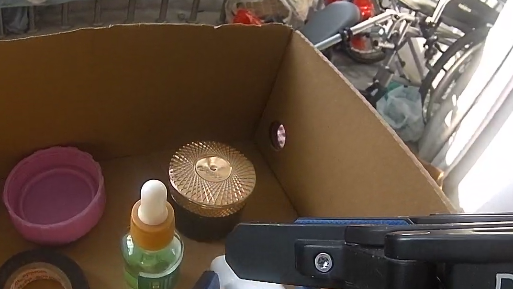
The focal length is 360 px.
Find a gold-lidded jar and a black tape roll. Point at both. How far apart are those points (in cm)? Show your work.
Gold-lidded jar: at (213, 180), depth ≈ 21.8 cm
Black tape roll: at (40, 264), depth ≈ 18.0 cm
Difference in the image plane ≈ 11.2 cm
Depth difference = 21.8 - 18.0 = 3.8 cm
Distance = √(difference in the image plane² + depth difference²) = √(11.2² + 3.8²) = 11.8 cm
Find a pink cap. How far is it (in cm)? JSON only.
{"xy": [53, 195], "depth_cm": 21.3}
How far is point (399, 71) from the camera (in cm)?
116.2
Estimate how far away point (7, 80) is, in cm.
17.2
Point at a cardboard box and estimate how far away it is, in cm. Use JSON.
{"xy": [125, 93], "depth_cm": 22.4}
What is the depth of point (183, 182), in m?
0.214
